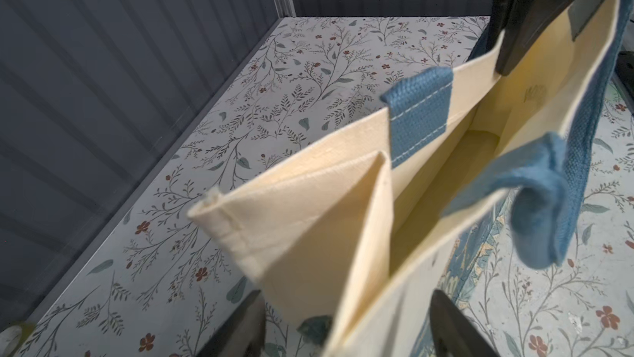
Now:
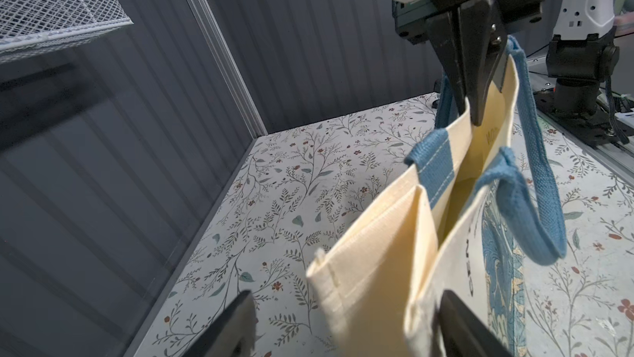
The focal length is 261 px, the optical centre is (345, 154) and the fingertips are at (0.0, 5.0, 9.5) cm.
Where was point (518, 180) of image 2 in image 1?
[557, 197]
